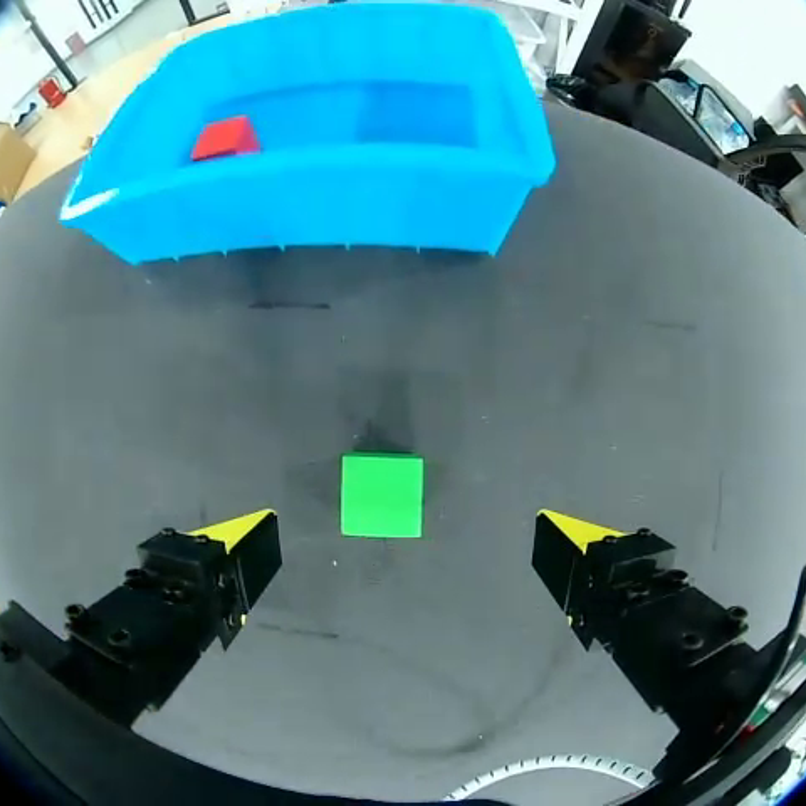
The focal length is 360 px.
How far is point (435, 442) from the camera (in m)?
0.15
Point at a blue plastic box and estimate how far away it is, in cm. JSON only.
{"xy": [398, 118], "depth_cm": 17.2}
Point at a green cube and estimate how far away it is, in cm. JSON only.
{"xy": [380, 486], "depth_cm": 11.9}
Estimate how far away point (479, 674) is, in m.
0.14
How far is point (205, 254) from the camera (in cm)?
15.6
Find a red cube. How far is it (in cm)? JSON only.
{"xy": [227, 138], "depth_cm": 13.4}
